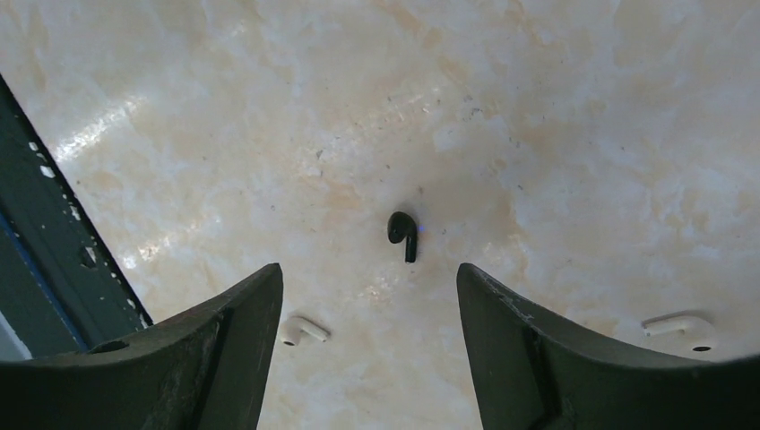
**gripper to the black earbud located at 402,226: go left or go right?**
Right.

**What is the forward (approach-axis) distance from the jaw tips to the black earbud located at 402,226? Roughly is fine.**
2 in.

